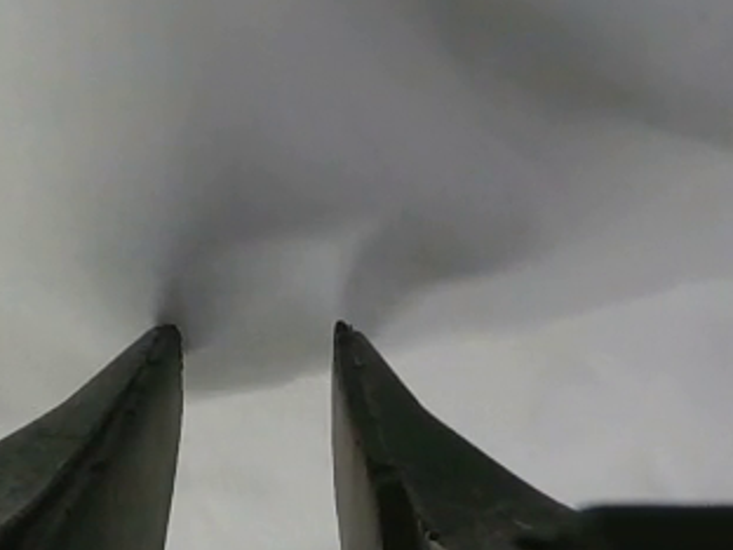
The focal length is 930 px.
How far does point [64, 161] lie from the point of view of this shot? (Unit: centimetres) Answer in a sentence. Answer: In this image, the depth of point [64, 161] is roughly 13.2 centimeters.
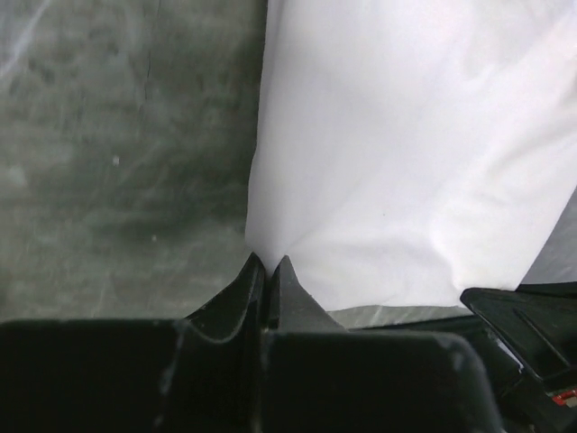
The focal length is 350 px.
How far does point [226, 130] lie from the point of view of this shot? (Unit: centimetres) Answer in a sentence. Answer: In this image, the depth of point [226, 130] is roughly 16.2 centimeters.
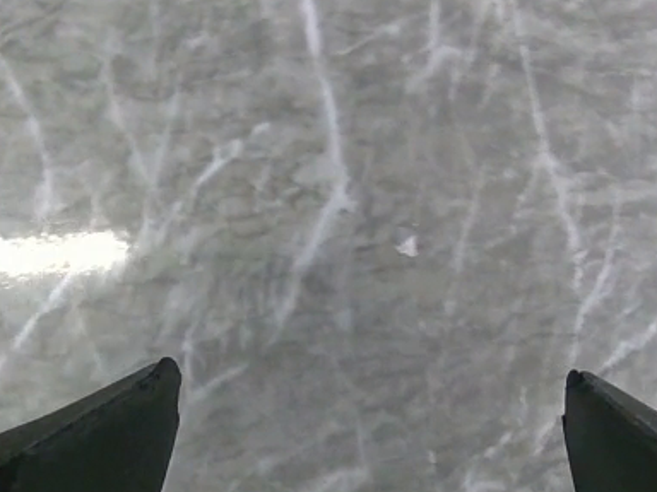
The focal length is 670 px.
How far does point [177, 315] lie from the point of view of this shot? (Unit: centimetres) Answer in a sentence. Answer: In this image, the depth of point [177, 315] is roughly 29.4 centimeters.
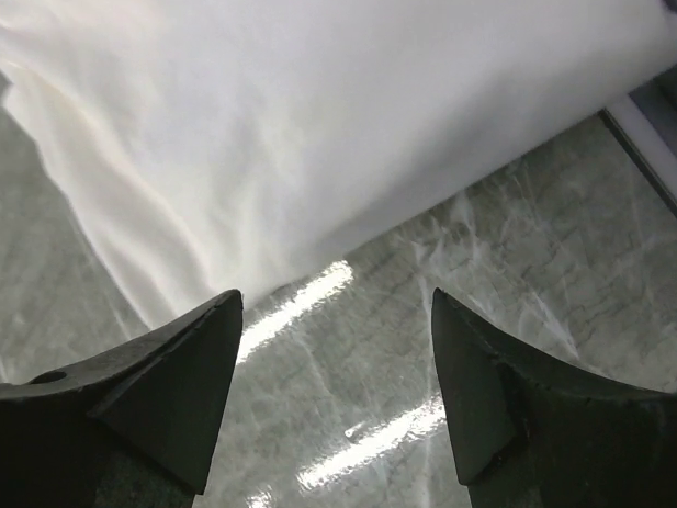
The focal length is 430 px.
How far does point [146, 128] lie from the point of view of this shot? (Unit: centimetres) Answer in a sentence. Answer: In this image, the depth of point [146, 128] is roughly 19.4 centimeters.
